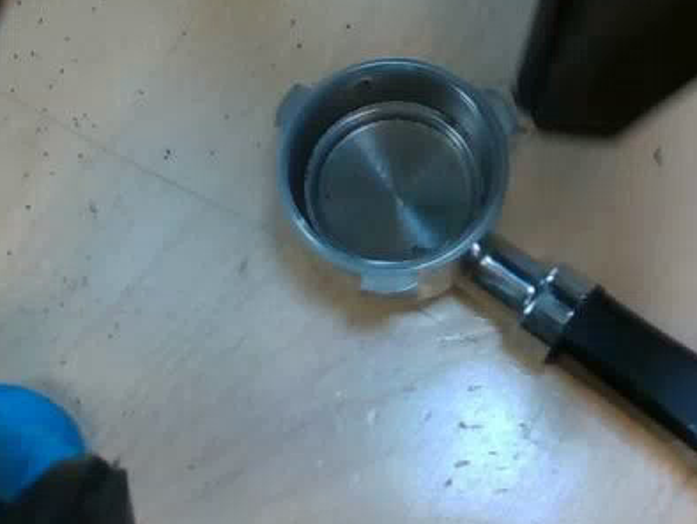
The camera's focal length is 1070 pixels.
Query: how far is the surface at (423, 489) from the surface at (574, 477) in real life
Give it in cm.
Result: 4.1 cm
Query: Does this frame include the handle? (yes/no)
Result: Yes
Query: Report the depth value at the surface at (437, 418). Give it in cm.
Result: 29.3 cm
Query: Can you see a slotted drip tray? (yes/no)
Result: No
